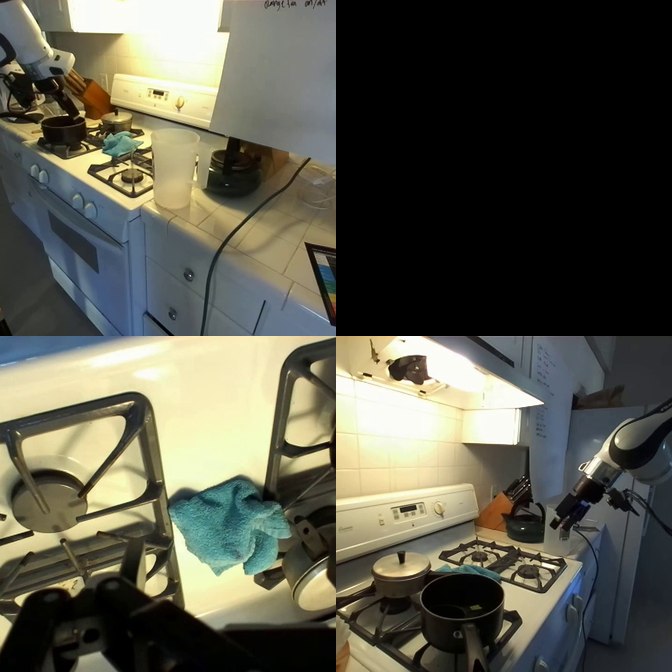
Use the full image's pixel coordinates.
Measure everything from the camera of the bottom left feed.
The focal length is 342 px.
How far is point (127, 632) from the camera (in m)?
0.099
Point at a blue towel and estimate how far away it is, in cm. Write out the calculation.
Location: (224, 523)
Edge pixels: (187, 548), (283, 511)
Size in pixels = sqrt((283 - 187)^2 + (548 - 511)^2) = 103 px
True size ≈ 14.2 cm
Distance = focal length * true size / size in pixels = 342 * 14.2 / 103 = 47.1 cm
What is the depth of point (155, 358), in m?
0.299
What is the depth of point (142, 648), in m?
0.094
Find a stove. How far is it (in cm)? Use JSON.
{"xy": [209, 415], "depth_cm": 36.2}
